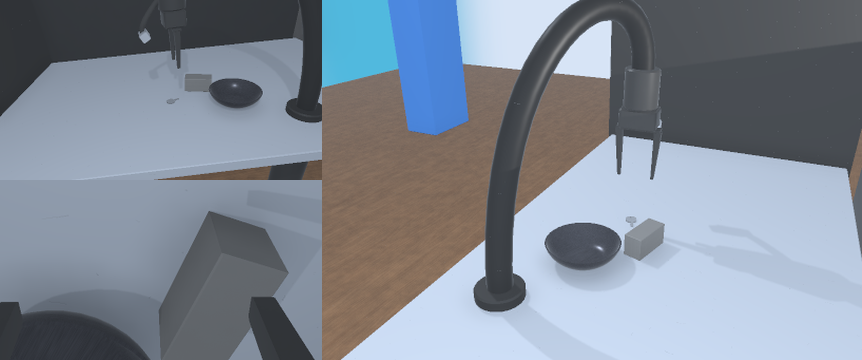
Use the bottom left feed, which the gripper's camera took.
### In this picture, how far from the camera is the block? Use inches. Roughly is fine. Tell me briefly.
It's roughly 8 inches from the lens.

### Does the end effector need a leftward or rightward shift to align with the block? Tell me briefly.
From what I can see, right.

